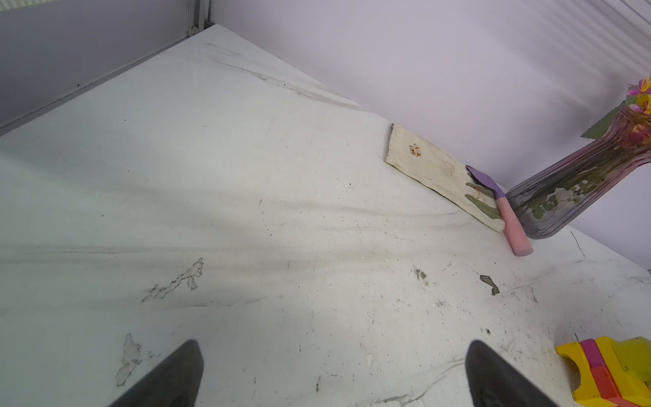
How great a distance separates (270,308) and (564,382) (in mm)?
363

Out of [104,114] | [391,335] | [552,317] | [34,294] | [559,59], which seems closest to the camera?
[34,294]

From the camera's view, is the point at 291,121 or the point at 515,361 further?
the point at 291,121

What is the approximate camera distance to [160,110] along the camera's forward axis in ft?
1.013

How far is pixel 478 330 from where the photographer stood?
0.973ft

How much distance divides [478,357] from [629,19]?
0.581 metres

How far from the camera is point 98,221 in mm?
215

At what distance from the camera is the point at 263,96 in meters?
0.401

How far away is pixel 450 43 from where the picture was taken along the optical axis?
0.440 m

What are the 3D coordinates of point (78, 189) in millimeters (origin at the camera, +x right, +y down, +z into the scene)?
(-201, -11, 224)

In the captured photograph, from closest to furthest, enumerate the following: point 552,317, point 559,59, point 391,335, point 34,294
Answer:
point 34,294
point 391,335
point 552,317
point 559,59

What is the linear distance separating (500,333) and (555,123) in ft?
1.328

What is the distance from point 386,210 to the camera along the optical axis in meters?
0.360

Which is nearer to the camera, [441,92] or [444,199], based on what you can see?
[444,199]

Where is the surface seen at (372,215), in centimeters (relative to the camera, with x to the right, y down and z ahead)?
(6.1, 1.5, 34.3)

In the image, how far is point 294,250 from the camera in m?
0.267

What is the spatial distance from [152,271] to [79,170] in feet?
0.362

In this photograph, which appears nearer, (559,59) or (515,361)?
(515,361)

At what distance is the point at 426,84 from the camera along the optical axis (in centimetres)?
48.3

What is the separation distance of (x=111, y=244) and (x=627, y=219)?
36.64 inches

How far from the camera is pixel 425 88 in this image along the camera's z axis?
48.6 centimetres

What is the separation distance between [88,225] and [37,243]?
0.093ft

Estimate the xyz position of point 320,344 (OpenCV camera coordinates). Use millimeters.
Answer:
(-4, 112, 222)
